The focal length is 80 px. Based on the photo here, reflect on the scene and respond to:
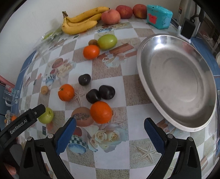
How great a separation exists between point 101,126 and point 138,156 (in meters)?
0.090

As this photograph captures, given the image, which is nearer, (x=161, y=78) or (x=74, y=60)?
(x=161, y=78)

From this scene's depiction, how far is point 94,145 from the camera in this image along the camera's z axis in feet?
0.436

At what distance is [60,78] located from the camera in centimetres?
19.9

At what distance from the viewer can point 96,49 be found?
0.555ft

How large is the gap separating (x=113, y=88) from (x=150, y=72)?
84mm

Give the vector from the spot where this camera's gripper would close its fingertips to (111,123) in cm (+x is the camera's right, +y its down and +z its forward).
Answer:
(0.2, 1.4, 1.2)

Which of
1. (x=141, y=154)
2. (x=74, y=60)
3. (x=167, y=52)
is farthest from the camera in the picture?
(x=74, y=60)

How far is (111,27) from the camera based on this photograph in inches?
8.96

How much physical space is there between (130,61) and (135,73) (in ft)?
0.109

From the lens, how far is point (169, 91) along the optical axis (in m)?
0.135

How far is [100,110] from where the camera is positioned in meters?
0.118

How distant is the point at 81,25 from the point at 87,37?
0.081 meters

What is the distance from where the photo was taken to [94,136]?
0.138 metres

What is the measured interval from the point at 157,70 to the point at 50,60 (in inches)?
13.68

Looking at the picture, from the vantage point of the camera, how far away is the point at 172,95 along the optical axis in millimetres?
131

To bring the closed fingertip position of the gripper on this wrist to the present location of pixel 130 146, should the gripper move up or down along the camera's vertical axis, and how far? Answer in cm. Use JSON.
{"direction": "down", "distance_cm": 5.1}

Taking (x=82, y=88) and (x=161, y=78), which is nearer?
(x=161, y=78)

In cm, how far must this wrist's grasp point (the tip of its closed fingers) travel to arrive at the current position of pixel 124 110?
3.0

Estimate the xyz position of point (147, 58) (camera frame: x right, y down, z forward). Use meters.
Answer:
(0.079, -0.075, 0.152)

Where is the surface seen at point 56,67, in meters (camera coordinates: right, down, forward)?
(-0.169, -0.088, 0.220)

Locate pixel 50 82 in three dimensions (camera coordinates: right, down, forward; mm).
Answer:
(-177, -37, 206)

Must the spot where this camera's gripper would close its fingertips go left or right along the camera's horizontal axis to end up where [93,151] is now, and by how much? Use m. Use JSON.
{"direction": "left", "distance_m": 0.030}

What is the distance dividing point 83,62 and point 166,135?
0.220 metres

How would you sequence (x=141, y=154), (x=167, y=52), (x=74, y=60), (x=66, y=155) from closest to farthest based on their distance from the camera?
(x=141, y=154) → (x=66, y=155) → (x=167, y=52) → (x=74, y=60)

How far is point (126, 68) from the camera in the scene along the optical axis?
16.7cm

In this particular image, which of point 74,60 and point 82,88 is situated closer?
point 82,88
